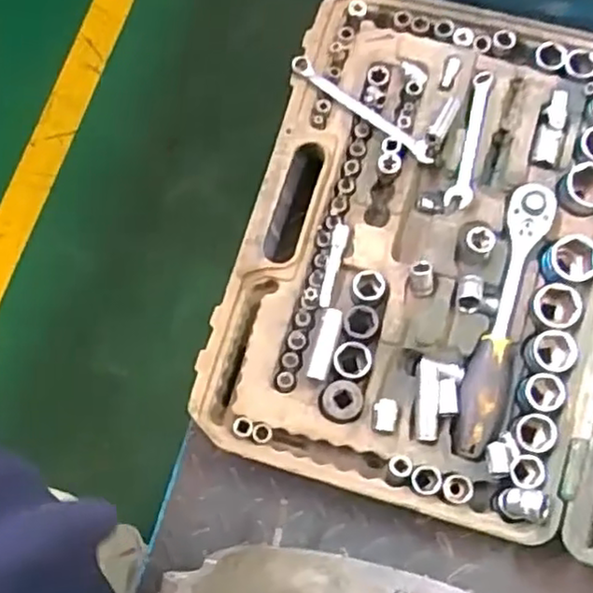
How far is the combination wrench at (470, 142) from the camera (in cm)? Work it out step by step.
Edge pixels: (490, 71), (456, 206)
Actual size across the view: about 12.9 cm
Size in the image = sqrt((490 - 456)^2 + (206 - 71)^2) = 139 px
Focal length: about 680 px
Distance from the camera = focal length * actual size / size in the image = 680 * 12.9 / 139 = 63.1 cm
